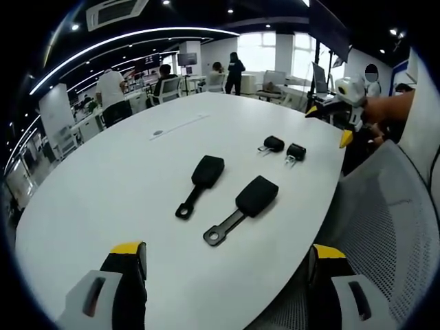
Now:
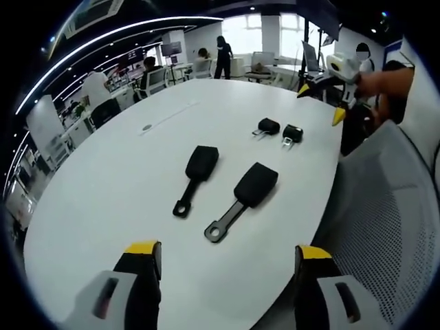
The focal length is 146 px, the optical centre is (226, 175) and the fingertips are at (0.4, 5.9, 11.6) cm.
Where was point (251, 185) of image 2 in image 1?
[252, 196]
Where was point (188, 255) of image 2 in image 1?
[185, 255]
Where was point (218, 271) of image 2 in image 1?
[214, 273]
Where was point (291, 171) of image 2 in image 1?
[291, 186]
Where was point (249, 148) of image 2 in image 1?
[254, 163]
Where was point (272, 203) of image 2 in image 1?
[271, 214]
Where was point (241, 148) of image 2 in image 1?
[246, 162]
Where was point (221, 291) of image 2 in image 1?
[214, 292]
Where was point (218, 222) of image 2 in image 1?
[218, 227]
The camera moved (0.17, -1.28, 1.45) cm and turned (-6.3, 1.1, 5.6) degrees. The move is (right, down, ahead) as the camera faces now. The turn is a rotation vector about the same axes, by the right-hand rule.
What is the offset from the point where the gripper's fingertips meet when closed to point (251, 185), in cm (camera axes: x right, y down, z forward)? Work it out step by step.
In image 1: (252, 196)
Lens distortion: small
Without the rotation = (252, 196) rotated by (6.3, -1.1, -5.6) degrees = (250, 177)
Parallax in y = 177 - 185 = -8 px, too small to triangulate
Depth by eye ≈ 23.2 cm
Right of the camera = (x - centre x) · depth / focal length = (251 - 226) · 23.2 / 146 = 4.0 cm
Down from the camera = (y - centre y) · depth / focal length = (185 - 175) · 23.2 / 146 = 1.6 cm
Offset = (right, down, depth) - fingertips = (4.0, 1.6, 23.2) - (0.4, 5.9, 11.6) = (3.6, -4.3, 11.6) cm
Would the fingertips close on that exact spot? no
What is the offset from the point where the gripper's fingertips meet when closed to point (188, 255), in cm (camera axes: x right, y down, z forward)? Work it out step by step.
In image 1: (185, 255)
Lens distortion: significant, but it mostly cancels in the depth
Without the rotation = (185, 255) rotated by (6.3, -1.1, -5.6) degrees = (191, 239)
Parallax in y = 239 - 255 = -16 px
Pixels from centre = 239 - 175 = 64 px
Depth = (focal length · move down - pixels from centre · move ahead) / parallax = (146 · (-1.28) - 64 · 1.45) / (-16) = (-186.88 - 92.8) / (-16) = -279.68 / (-16) = 17.5 cm
Right of the camera ≈ -5.4 cm
Down from the camera ≈ 11.0 cm
Offset = (right, down, depth) - fingertips = (-5.4, 11.0, 17.5) - (0.4, 5.9, 11.6) = (-5.8, 5.1, 5.9) cm
Would the fingertips close on that exact spot? no
